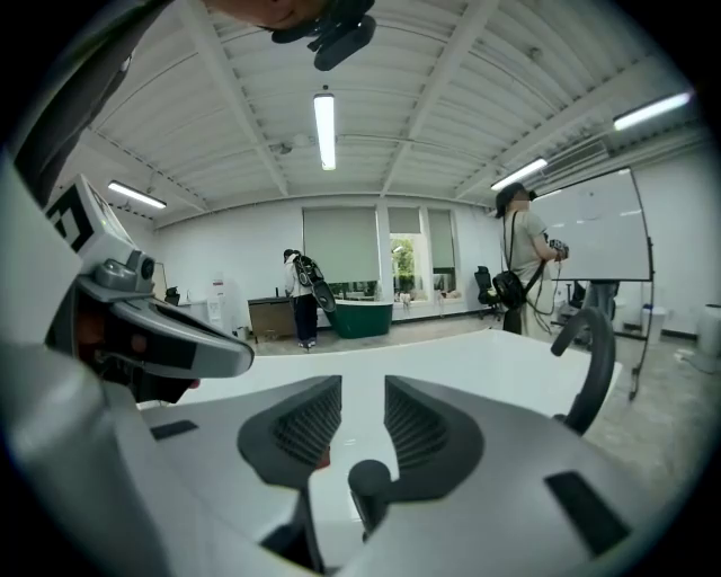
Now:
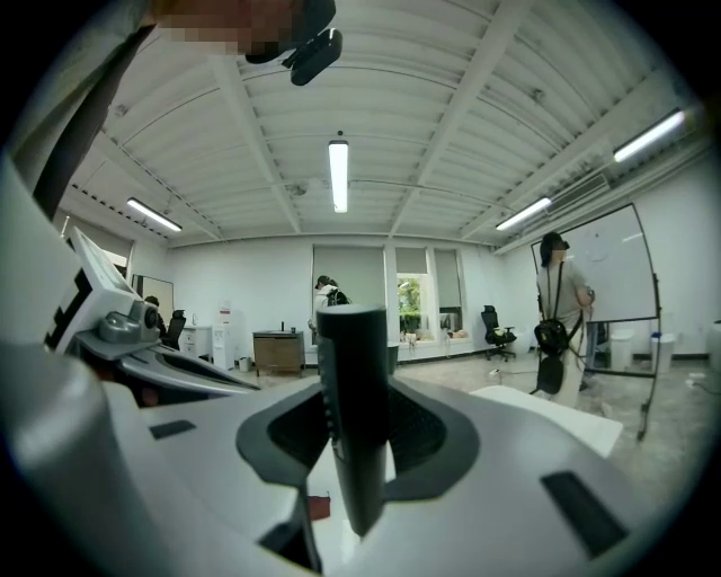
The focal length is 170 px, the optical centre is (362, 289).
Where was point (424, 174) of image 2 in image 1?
[415, 128]
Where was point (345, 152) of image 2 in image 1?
[331, 105]
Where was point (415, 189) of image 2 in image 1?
[406, 144]
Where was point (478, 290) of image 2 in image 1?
[472, 251]
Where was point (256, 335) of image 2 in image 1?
[251, 302]
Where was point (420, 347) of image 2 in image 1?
[414, 307]
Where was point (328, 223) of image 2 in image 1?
[317, 184]
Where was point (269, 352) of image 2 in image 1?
[266, 317]
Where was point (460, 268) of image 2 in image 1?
[454, 229]
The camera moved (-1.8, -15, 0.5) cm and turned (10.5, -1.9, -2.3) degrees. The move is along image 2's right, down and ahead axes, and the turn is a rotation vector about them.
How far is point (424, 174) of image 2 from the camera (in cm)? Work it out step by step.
In image 1: (415, 128)
Lens distortion: too large to triangulate
Depth by eye ≈ 179.6 cm
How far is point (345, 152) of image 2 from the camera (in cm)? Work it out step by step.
In image 1: (331, 105)
Lens distortion: too large to triangulate
Depth by eye ≈ 134.8 cm
